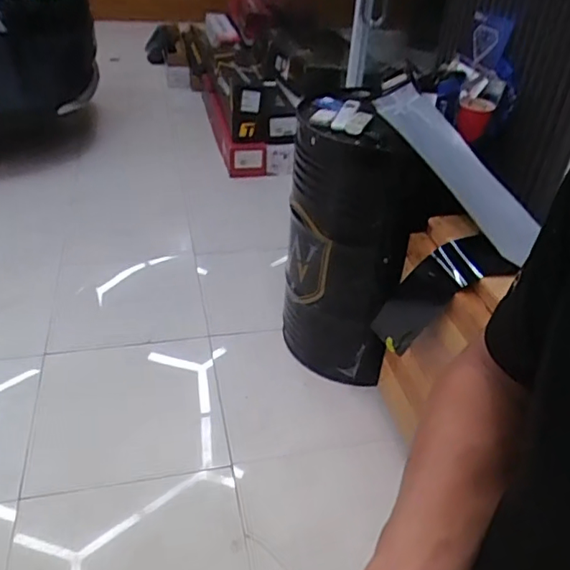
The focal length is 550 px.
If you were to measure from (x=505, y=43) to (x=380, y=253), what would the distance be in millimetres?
678

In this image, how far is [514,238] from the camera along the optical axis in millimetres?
1548

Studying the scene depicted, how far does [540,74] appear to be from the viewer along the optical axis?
1.473 meters

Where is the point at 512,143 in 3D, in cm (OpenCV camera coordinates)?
(62.4, -38.7, 151.5)

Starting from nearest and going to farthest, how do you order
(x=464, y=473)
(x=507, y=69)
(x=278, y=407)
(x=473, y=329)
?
(x=464, y=473) → (x=473, y=329) → (x=507, y=69) → (x=278, y=407)

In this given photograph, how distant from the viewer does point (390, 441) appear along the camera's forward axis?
178.3 cm

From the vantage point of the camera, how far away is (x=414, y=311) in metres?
1.467

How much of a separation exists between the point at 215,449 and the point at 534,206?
1.198 m

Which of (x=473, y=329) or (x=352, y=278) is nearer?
(x=473, y=329)

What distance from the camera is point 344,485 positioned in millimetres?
1697

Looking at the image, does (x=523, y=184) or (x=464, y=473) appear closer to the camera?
(x=464, y=473)

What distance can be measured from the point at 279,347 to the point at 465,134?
0.996m

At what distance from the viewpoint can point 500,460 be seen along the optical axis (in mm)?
392

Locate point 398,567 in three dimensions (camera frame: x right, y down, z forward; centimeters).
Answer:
(6.9, 17.2, 33.7)

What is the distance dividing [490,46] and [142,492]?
1.681 metres

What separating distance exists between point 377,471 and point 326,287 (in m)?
0.596

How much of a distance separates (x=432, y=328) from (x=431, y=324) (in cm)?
1.1

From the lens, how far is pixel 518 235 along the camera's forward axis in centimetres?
154.0

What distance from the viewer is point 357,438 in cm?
179.3

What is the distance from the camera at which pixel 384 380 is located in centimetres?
183.9

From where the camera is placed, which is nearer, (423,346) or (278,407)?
(423,346)

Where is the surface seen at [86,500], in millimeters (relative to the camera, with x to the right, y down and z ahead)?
(-593, 643, 1650)

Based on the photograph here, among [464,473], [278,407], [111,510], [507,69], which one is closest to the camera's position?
[464,473]
